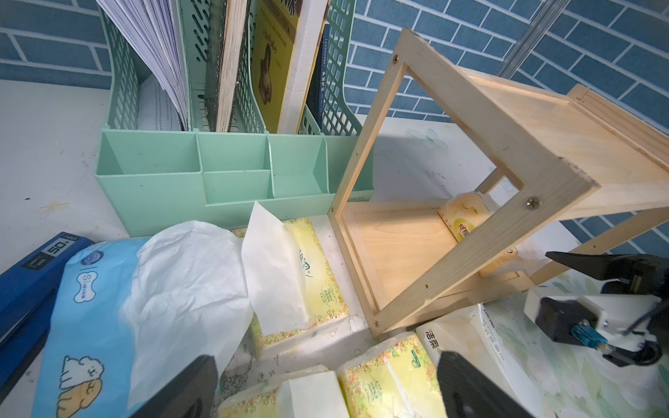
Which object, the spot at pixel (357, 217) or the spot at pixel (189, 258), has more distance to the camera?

spot at pixel (357, 217)

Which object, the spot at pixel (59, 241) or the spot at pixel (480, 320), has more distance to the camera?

spot at pixel (480, 320)

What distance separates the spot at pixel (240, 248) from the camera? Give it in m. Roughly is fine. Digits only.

0.22

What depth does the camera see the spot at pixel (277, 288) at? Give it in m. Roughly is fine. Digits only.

0.22

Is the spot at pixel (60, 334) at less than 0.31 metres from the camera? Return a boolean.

True

